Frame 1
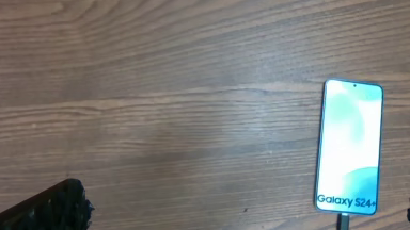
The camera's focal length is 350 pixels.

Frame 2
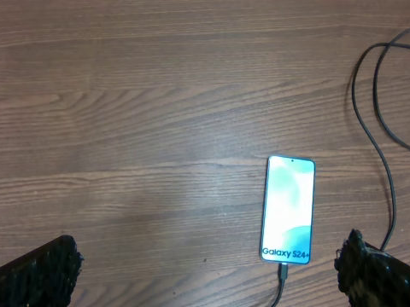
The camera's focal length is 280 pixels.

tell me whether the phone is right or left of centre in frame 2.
right
